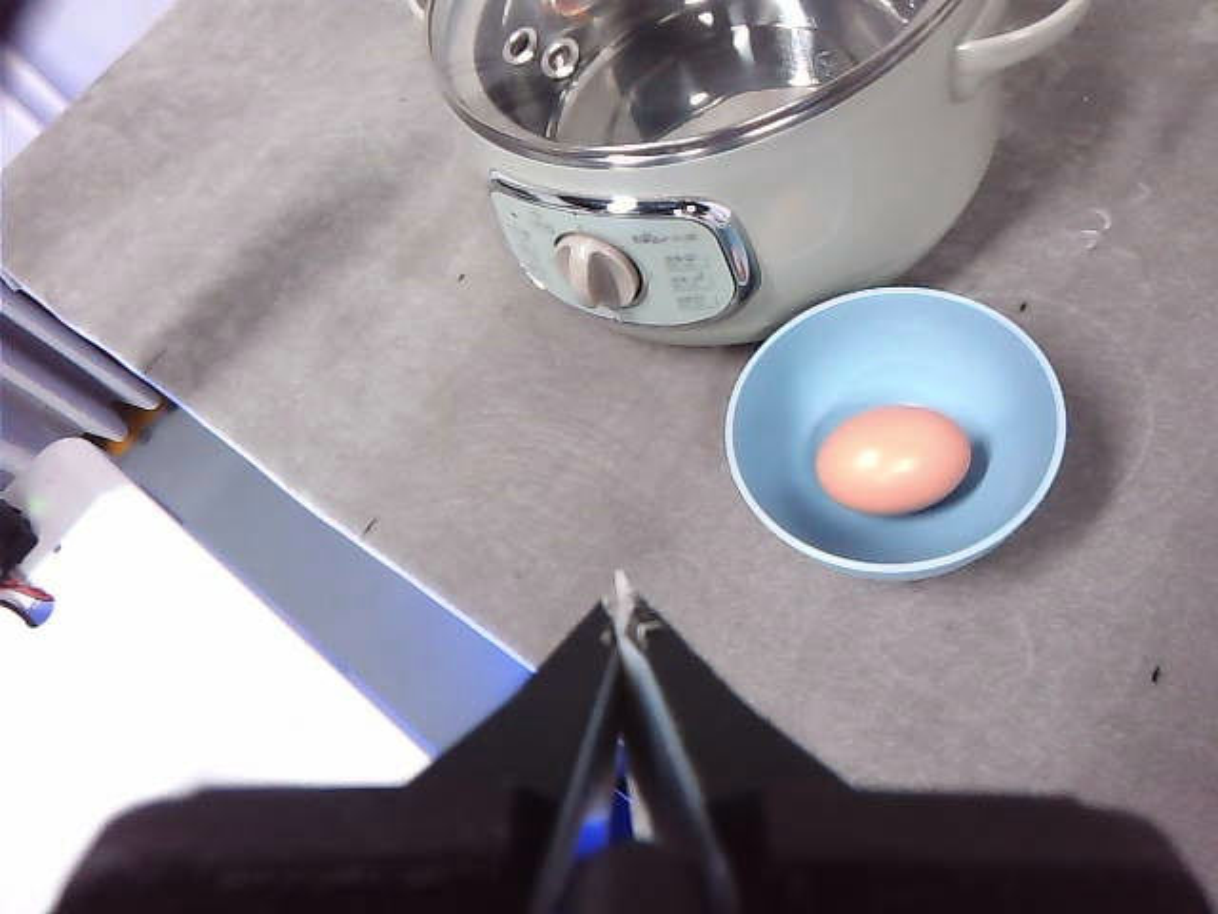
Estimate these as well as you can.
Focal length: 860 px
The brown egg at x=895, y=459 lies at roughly thirty-three centimetres from the camera.
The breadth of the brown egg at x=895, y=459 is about six centimetres.
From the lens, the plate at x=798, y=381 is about thirty-seven centimetres away.
